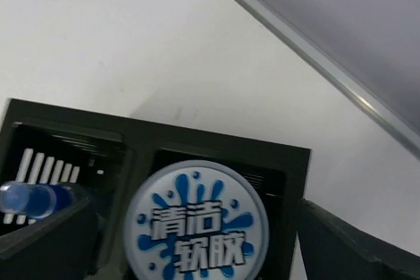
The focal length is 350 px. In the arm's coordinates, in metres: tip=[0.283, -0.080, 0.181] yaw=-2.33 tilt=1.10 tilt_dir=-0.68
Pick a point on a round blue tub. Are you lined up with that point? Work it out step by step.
Round blue tub: pixel (197, 233)
Spot straight below the gripper: (197, 210)
Gap right in the picture ≈ 0.000 m
Gap up in the picture ≈ -0.011 m
Picture right, in the arm's axes = (cos(yaw), sin(yaw)) = (cos(-2.33), sin(-2.33)) = (-0.688, -0.725)
Picture up, in the arm's axes = (-sin(yaw), cos(yaw)) = (0.725, -0.688)
Move = gap right · picture right + gap up · picture up = 0.000 · (-0.688, -0.725) + (-0.011) · (0.725, -0.688) = (-0.008, 0.008) m
Target = tip + move = (0.283, -0.080) + (-0.008, 0.008) = (0.275, -0.072) m
Length of the move = √((-0.008)² + 0.008²) = 0.011 m
Lined up (within 0.02 m)? 0.011 < 0.02, so yes
